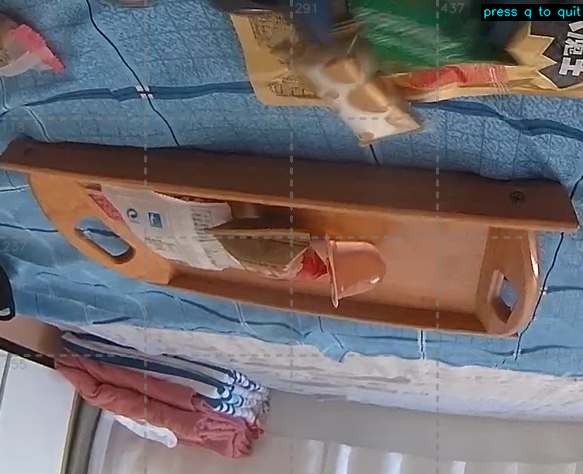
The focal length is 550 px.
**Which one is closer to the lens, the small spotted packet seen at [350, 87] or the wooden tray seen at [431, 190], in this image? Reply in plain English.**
Between the wooden tray seen at [431, 190] and the small spotted packet seen at [350, 87], the nearer to the camera turns out to be the small spotted packet.

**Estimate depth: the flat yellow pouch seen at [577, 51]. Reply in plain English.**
The flat yellow pouch seen at [577, 51] has a depth from the camera of 0.158 m.

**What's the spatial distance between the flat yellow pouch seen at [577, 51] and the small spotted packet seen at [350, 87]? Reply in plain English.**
Going straight from the flat yellow pouch seen at [577, 51] to the small spotted packet seen at [350, 87] covers 0.079 m.

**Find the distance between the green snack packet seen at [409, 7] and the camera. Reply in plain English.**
The camera's distance to the green snack packet seen at [409, 7] comes out to 0.127 m.

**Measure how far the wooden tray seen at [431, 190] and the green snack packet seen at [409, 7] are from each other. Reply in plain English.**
A straight line from the wooden tray seen at [431, 190] to the green snack packet seen at [409, 7] would be 0.149 m long.

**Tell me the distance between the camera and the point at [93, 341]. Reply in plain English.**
The point at [93, 341] appears at a camera distance of 1.515 m.

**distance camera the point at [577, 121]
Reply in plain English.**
The point at [577, 121] lies at roughly 0.198 m from the camera.

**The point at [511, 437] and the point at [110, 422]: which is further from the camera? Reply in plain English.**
Comparing how far the point at [511, 437] and the point at [110, 422] are from the camera, the farther is the point at [110, 422].

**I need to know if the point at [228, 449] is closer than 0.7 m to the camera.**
no

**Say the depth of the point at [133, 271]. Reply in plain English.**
The scene depth at the point at [133, 271] is 0.518 m.

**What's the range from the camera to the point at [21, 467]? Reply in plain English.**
The z-distance from the camera to the point at [21, 467] is 1.400 m.

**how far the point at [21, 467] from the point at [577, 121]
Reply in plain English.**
The straight-line distance between the point at [21, 467] and the point at [577, 121] is 1.711 m.

